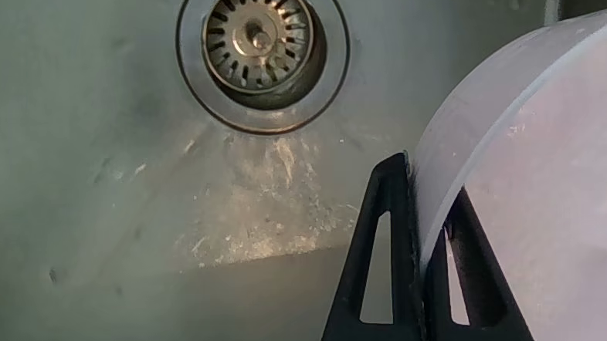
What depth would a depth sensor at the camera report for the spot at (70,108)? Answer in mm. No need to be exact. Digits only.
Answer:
317
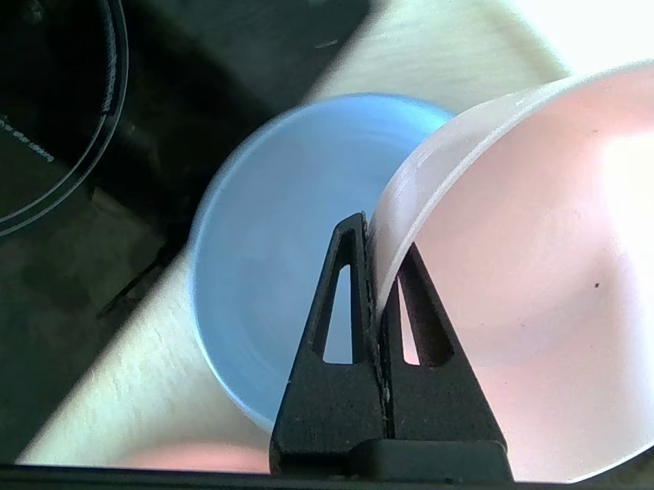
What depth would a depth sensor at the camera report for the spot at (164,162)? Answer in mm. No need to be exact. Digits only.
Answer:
224
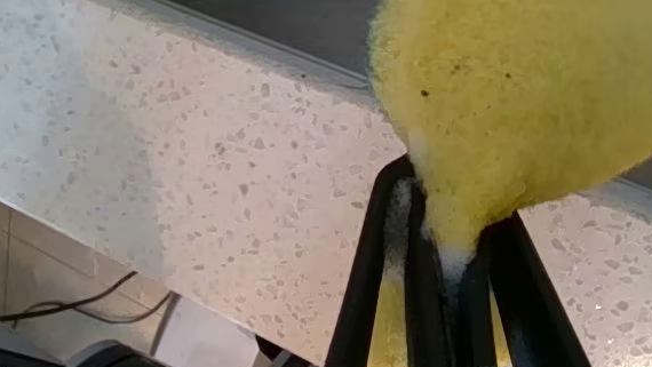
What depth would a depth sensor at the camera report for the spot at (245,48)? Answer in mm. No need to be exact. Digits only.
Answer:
246
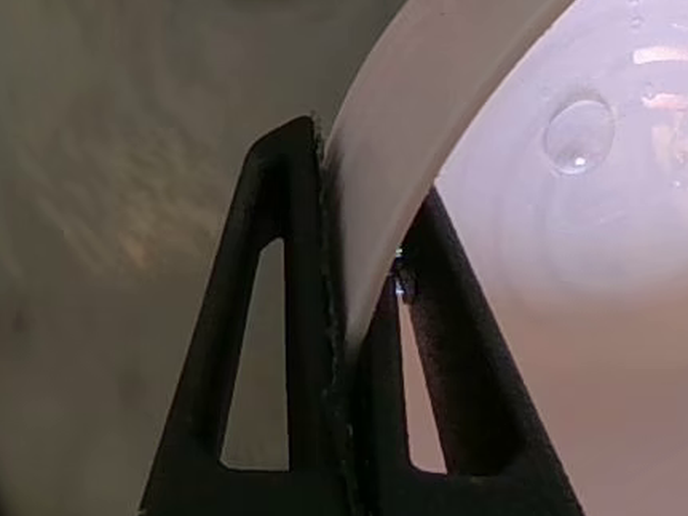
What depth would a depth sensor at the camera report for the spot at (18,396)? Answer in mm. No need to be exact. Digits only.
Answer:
461
